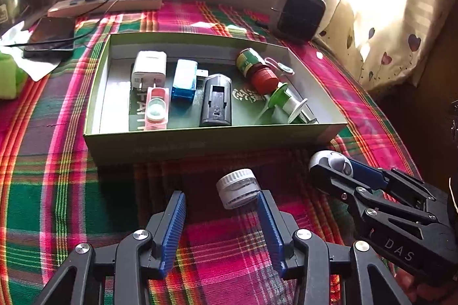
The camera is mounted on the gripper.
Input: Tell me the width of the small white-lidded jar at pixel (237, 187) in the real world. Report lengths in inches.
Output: 1.0 inches
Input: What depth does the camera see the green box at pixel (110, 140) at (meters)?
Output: 0.109 meters
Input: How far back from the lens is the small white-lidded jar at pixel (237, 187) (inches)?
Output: 4.9 inches
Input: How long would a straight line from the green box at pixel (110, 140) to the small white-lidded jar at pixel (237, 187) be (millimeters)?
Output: 84 millimeters
